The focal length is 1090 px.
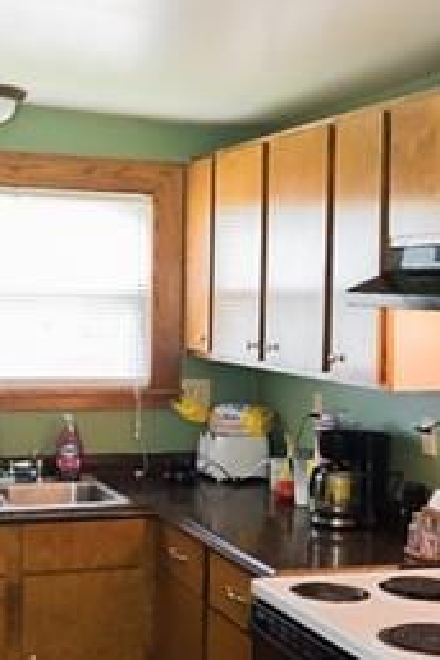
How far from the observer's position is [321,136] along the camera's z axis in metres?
3.34

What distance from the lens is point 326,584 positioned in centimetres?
269

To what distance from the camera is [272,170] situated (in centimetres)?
365

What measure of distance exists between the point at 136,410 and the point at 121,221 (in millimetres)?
755

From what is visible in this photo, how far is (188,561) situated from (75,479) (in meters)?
0.86

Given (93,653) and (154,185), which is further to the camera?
(154,185)

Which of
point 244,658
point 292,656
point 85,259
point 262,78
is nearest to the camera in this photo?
point 292,656

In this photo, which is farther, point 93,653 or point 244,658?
point 93,653

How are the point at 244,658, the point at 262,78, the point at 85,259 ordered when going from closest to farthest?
the point at 244,658 < the point at 262,78 < the point at 85,259

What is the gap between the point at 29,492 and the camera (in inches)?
156

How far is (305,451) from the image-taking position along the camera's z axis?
394 cm

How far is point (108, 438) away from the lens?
4.29 metres

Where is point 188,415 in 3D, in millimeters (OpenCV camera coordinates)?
(-130, 344, 4373)

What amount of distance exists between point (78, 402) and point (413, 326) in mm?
1625

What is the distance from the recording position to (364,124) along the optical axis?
10.2 ft

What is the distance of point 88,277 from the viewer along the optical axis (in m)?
4.27

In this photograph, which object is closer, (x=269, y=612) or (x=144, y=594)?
(x=269, y=612)

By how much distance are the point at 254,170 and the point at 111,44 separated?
0.79 metres

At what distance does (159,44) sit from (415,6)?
77 centimetres

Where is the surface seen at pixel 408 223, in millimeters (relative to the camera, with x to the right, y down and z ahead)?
(488, -277, 2905)

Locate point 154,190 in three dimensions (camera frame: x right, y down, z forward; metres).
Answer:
(-0.26, -0.55, 4.33)

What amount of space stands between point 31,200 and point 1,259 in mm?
260

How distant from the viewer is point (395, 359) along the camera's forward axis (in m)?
3.04
